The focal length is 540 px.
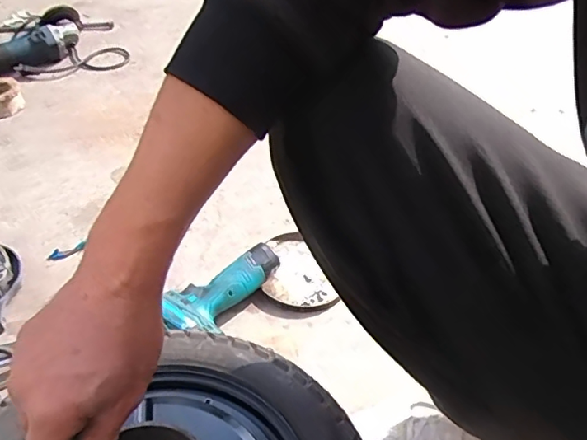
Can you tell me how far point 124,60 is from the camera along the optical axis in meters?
1.270

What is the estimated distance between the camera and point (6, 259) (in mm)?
735

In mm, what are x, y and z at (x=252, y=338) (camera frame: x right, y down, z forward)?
(-55, 158, 717)

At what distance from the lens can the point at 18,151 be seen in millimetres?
965

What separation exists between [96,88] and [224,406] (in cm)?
90.0

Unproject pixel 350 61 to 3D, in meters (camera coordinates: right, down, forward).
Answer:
(0.037, -0.101, 0.344)

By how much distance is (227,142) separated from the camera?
0.315 metres

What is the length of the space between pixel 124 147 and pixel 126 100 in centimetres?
17.1

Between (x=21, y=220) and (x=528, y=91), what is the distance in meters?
1.029

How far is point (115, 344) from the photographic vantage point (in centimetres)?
29.8

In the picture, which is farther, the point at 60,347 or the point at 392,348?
the point at 392,348

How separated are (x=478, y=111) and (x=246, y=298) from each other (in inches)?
17.78

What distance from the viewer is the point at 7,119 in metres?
1.034

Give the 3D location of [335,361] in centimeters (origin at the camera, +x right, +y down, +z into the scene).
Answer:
(5.3, 18.2, 69.2)

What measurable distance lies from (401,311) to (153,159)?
210 millimetres

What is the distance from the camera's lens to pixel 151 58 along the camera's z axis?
4.294 feet

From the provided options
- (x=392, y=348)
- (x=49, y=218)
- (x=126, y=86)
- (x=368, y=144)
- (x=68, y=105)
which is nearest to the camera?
(x=368, y=144)

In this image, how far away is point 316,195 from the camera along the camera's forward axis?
357 millimetres

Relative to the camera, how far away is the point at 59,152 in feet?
3.203

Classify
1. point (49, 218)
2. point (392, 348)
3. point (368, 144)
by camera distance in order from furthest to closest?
point (49, 218) → point (392, 348) → point (368, 144)

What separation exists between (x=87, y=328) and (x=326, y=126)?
0.622 feet

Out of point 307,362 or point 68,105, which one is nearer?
point 307,362

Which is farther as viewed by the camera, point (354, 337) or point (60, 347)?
point (354, 337)
